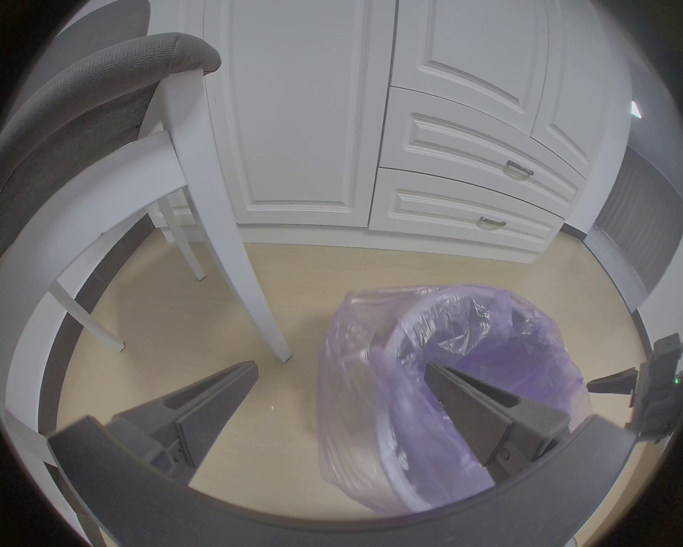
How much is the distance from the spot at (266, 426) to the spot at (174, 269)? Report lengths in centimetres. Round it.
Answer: 57
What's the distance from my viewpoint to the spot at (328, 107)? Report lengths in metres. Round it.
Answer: 0.30
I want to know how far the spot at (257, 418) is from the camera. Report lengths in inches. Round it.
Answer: 10
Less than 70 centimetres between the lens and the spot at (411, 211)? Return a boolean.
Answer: true
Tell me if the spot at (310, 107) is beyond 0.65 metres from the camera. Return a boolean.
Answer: false
